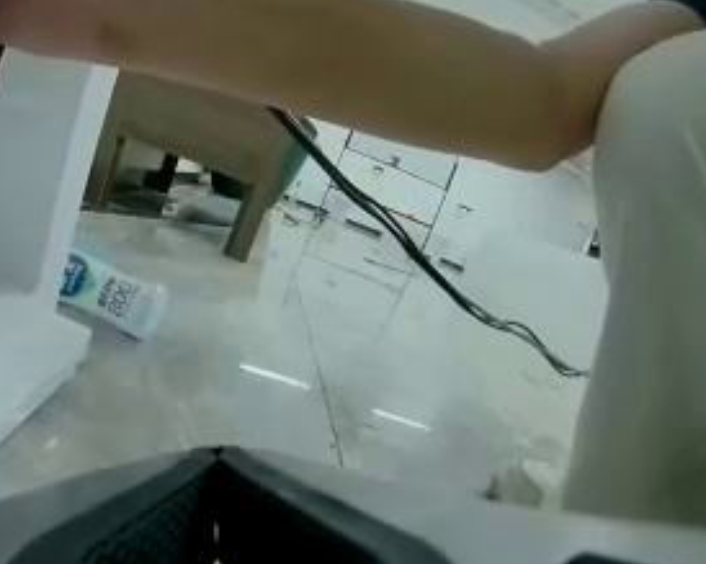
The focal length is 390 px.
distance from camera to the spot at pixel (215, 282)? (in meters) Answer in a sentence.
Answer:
The range from the camera to the spot at pixel (215, 282) is 0.726 meters.
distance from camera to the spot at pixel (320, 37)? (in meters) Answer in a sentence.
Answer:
The range from the camera to the spot at pixel (320, 37) is 0.112 meters.
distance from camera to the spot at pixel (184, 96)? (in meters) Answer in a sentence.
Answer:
The range from the camera to the spot at pixel (184, 96) is 0.834 meters.
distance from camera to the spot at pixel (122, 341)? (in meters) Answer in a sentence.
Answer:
The range from the camera to the spot at pixel (122, 341) is 0.367 meters.
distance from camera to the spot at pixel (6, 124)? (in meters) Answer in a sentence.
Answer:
The range from the camera to the spot at pixel (6, 124) is 0.182 meters.
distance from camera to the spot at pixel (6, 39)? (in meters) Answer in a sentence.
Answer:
The range from the camera to the spot at pixel (6, 39) is 0.076 meters.
